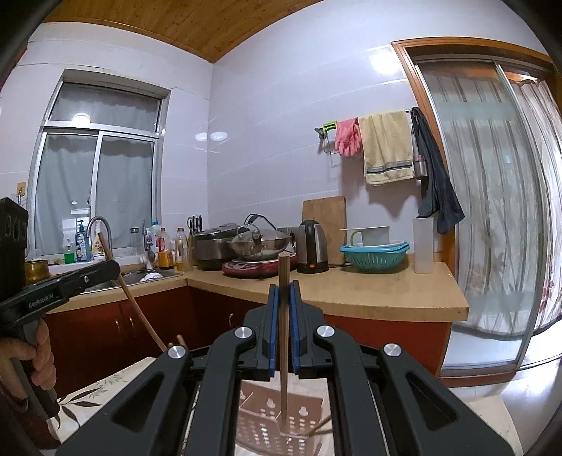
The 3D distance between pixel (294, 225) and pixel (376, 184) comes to 54.1 cm.
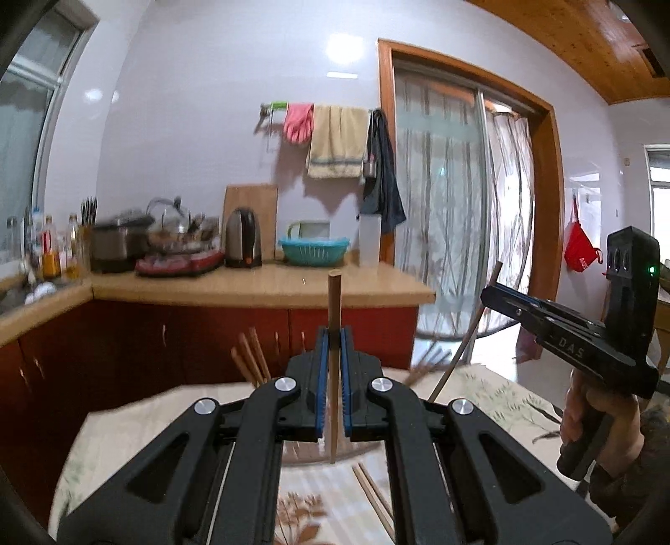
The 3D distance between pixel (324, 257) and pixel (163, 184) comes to 94.7 cm.
